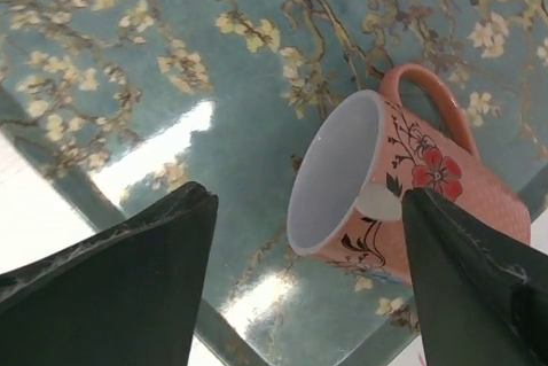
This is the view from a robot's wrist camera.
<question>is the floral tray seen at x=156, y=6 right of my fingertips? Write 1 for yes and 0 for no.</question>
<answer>0</answer>
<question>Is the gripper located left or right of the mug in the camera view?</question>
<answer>left</answer>
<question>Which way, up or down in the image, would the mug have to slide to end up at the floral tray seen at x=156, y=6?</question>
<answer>up</answer>
